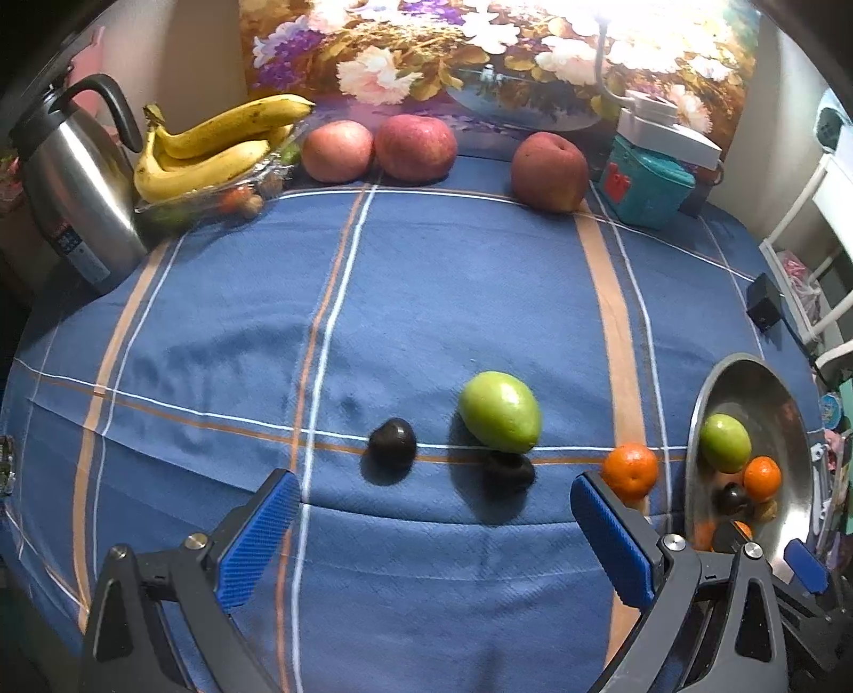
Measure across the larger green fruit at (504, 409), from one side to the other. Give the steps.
True size ≈ 3.7 cm
Opposite edges: (476, 438), (527, 387)
Size in the image = √((527 − 476)² + (438 − 387)²) = 72 px
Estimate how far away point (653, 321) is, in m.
0.22
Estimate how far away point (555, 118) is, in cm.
25.1
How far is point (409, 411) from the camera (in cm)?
19.0
